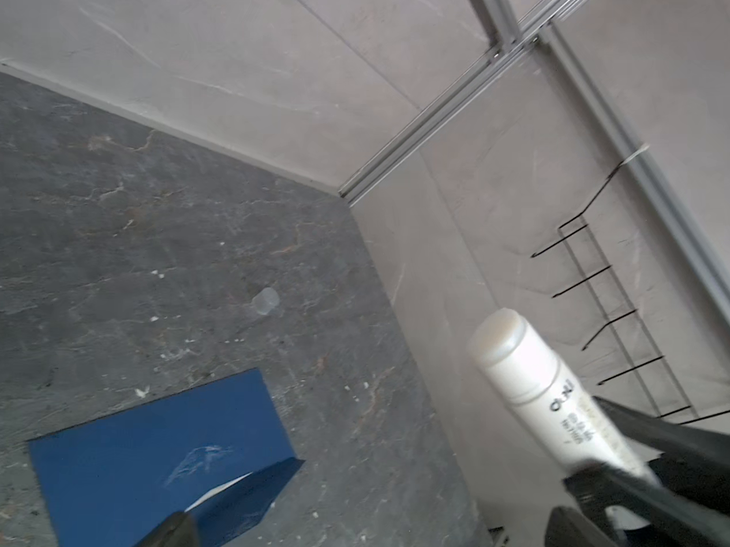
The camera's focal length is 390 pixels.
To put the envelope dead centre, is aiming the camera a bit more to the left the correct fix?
yes
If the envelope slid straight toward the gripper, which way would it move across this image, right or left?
right
